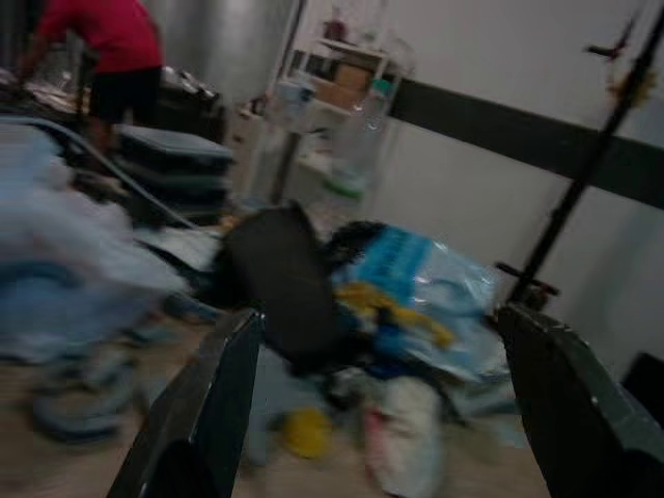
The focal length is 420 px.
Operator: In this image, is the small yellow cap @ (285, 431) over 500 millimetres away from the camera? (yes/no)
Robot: No
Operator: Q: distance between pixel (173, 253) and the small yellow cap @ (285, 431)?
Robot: Approx. 227 millimetres
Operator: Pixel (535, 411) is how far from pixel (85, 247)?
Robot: Approx. 273 millimetres
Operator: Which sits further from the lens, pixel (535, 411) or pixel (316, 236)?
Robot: Pixel (316, 236)
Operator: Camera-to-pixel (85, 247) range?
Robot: Approx. 270 millimetres
